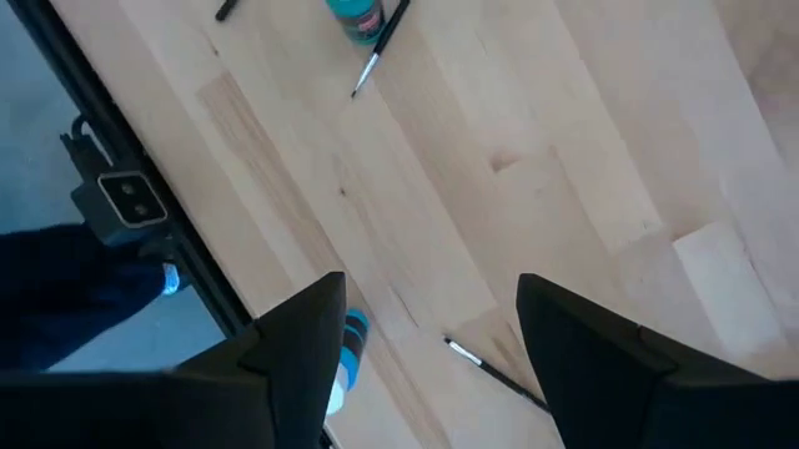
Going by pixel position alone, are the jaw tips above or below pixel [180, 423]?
above

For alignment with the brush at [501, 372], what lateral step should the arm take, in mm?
76 millimetres right

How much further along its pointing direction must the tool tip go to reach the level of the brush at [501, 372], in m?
0.178 metres

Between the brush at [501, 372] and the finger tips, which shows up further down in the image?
the brush at [501, 372]

